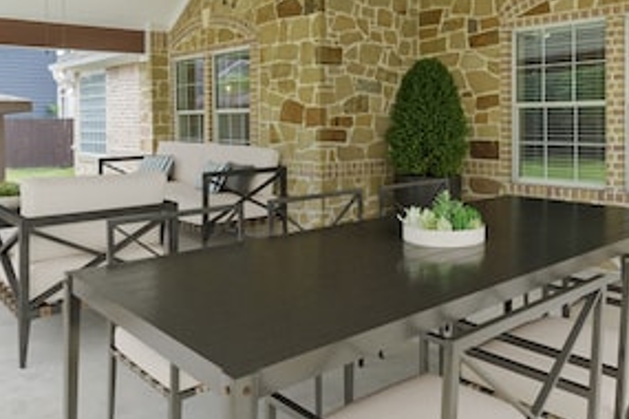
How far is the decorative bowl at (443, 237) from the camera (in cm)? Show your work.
Edge pixels: (401, 235), (485, 238)
Physical size ≈ 31.0 cm
Size in the image = √((485 - 401)² + (238 - 235)²) = 84 px
Focal length ≈ 600 px
Distance from the camera = focal length × physical size / size in the image = 600 × 31.0 / 84 = 221.4 cm
